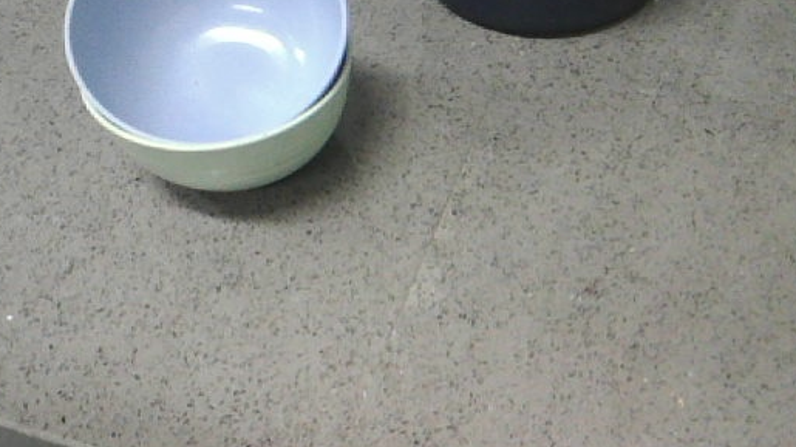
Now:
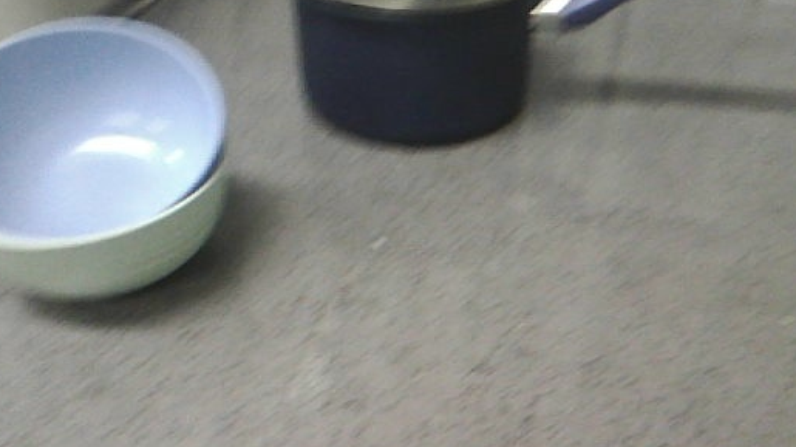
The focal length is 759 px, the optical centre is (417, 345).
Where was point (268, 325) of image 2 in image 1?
[389, 227]
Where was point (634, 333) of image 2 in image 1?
[748, 264]
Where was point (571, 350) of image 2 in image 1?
[682, 277]
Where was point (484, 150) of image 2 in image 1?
[612, 42]
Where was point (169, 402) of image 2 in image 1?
[301, 298]
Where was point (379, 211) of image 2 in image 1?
[500, 108]
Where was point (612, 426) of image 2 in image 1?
[715, 359]
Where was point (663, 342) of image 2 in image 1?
[777, 276]
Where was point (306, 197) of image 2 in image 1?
[427, 87]
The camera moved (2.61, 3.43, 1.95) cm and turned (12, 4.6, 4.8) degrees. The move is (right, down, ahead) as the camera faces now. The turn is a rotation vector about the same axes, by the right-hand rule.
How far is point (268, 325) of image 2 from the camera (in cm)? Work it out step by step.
In image 1: (389, 227)
Lens distortion: small
Corrected for the turn = (389, 227) rotated by (-12, -4.6, -4.8) degrees = (325, 392)
Disparity in y = 392 − 325 = 67 px
Pixels from centre = 392 − 345 = 47 px
Depth = (focal length × move down − pixels from centre × move ahead) ÷ disparity = (759 × 3.43 − 47 × 1.95) ÷ 67 = (2603.37 − 91.65) ÷ 67 = 2511.72 ÷ 67 = 37.5 cm
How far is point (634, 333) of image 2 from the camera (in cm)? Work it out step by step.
In image 1: (748, 264)
Lens distortion: small
Corrected for the turn = (748, 264) rotated by (-12, -4.6, -4.8) degrees = (676, 399)
Disparity in y = 399 − 333 = 66 px
Pixels from centre = 399 − 345 = 54 px
Depth = (focal length × move down − pixels from centre × move ahead) ÷ disparity = (759 × 3.43 − 54 × 1.95) ÷ 66 = (2603.37 − 105.3) ÷ 66 = 2498.07 ÷ 66 = 37.8 cm
